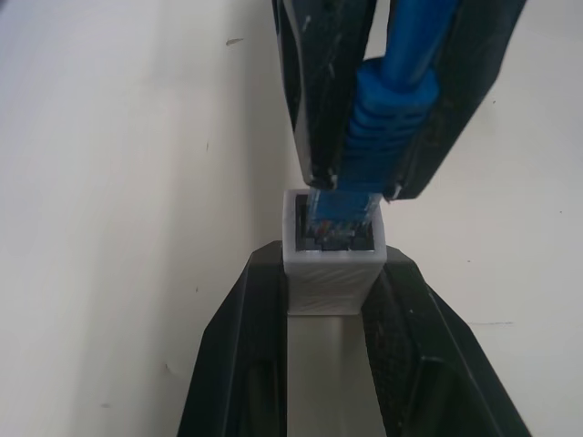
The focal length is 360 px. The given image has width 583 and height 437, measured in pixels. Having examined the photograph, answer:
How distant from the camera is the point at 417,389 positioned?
6.0 cm

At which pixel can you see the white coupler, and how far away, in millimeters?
(332,263), 73 millimeters

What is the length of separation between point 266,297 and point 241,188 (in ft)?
0.172

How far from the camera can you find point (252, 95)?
0.127 meters

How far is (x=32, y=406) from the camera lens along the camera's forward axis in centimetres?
9.2

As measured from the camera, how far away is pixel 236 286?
7.2cm

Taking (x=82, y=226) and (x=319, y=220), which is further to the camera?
(x=82, y=226)

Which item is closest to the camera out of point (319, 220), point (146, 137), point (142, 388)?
point (319, 220)

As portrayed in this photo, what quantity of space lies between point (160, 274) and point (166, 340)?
0.062 feet

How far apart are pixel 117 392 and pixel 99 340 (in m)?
0.015

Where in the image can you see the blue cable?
[387,100]

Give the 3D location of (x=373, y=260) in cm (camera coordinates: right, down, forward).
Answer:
(1.6, 0.8, 7.2)

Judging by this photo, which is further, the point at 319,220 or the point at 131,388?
the point at 131,388

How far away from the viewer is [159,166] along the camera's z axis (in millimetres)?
118

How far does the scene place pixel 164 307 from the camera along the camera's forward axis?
10.0 centimetres

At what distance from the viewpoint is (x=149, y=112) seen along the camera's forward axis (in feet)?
0.418

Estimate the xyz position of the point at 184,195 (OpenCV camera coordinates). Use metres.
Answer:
(-0.034, -0.008, 0.113)

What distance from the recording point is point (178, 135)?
123mm
